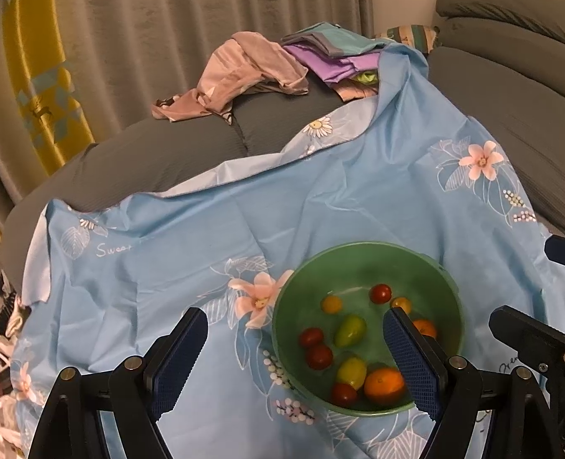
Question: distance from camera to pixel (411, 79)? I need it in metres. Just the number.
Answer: 0.522

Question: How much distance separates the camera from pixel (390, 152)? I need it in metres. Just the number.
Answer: 0.567

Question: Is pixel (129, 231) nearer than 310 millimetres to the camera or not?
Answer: No.

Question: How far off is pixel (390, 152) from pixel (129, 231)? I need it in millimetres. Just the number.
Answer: 625

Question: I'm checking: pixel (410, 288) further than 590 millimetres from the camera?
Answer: No.

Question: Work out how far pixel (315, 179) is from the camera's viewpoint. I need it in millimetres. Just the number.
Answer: 502

